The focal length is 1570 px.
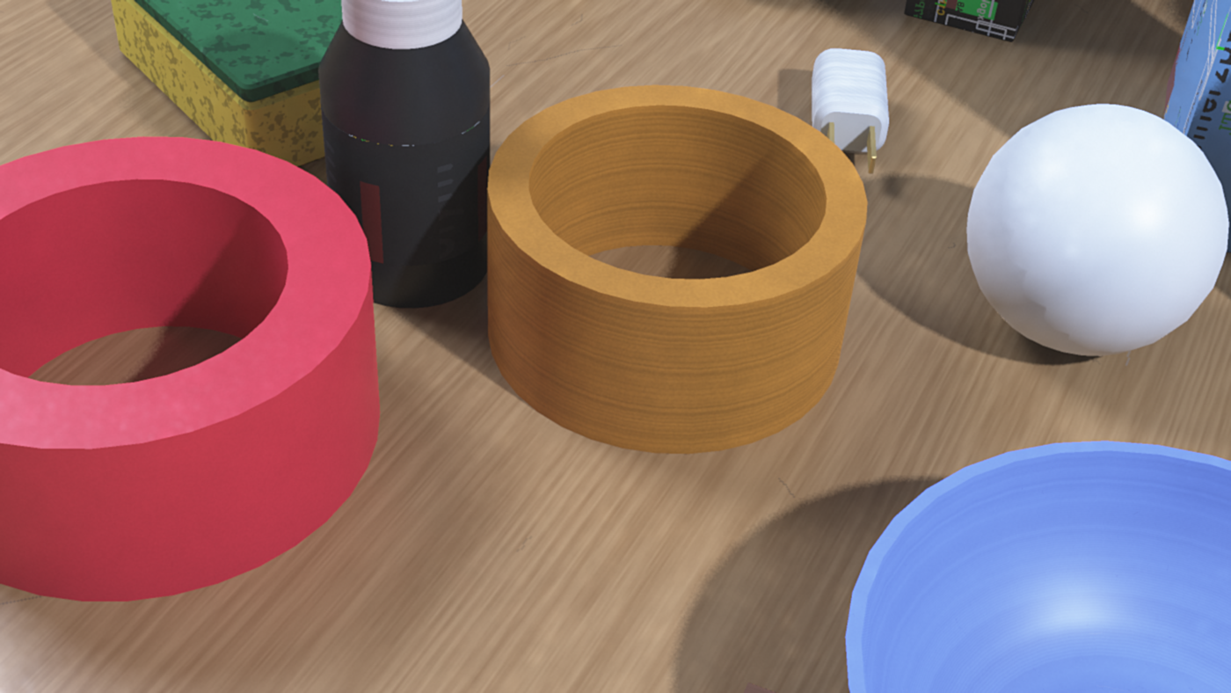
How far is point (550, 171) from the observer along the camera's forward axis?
42.1cm

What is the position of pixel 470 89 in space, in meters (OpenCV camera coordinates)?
(-0.037, -0.065, 0.399)

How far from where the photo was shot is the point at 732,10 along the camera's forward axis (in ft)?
1.865

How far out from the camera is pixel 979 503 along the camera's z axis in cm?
34.2

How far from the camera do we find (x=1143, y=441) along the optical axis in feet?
1.339

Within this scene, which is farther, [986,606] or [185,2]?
[185,2]

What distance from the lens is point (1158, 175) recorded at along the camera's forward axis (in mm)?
389

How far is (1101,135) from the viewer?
396 mm

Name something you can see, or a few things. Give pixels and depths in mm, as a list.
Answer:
- charger (851,101): 491 mm

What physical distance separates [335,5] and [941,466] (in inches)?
9.25

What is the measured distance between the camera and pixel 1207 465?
34.4cm

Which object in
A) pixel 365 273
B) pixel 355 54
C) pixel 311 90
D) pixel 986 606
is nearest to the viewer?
pixel 986 606

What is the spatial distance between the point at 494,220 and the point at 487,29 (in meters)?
0.180

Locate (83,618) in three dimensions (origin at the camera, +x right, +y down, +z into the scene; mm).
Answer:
(-118, 60, 347)

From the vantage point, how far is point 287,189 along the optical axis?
390mm

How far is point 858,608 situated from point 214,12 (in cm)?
28.7

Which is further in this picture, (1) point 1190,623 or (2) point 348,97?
(2) point 348,97

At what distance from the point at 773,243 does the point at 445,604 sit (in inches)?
5.81
